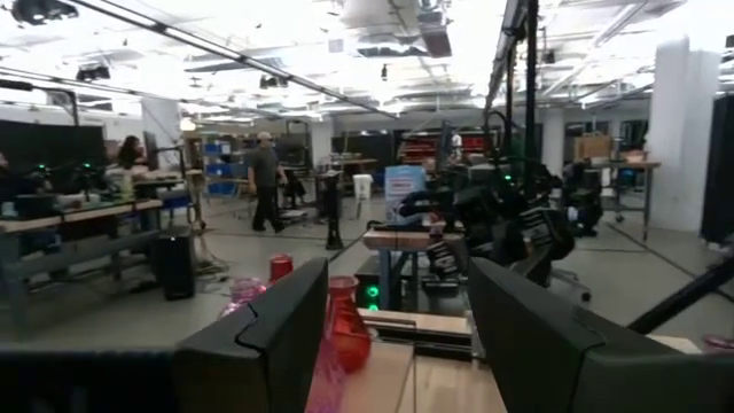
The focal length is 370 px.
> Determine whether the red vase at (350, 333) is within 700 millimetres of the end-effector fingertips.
yes
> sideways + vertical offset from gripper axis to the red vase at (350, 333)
left 33 millimetres; down 221 millimetres
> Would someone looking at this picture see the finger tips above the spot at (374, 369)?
yes
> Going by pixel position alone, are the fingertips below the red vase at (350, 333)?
no
